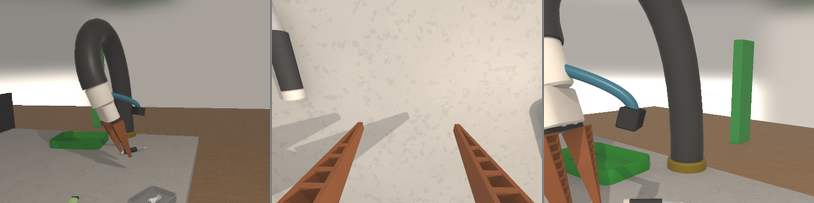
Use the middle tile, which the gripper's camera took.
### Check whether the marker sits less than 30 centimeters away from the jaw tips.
yes

